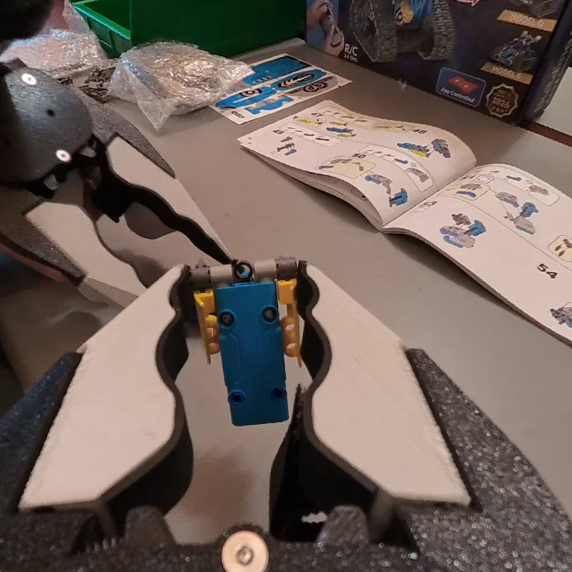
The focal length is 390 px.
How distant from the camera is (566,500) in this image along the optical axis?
0.184m

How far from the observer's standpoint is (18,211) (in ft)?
0.585

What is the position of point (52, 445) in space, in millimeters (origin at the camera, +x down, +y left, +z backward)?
(29, 43, -65)

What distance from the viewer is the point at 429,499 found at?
0.063 metres

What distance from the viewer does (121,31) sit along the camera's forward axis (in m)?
0.470

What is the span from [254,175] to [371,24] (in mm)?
272

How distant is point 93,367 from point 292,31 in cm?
64.5

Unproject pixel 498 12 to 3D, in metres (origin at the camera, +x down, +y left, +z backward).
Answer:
(-0.242, -0.184, -0.382)

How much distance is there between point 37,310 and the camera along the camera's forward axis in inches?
9.62

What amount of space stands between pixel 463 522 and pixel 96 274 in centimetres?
18.8

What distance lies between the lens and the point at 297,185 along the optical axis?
1.148ft

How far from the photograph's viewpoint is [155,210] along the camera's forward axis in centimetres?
23.9

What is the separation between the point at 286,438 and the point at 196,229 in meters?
0.135

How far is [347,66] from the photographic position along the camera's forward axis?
531mm
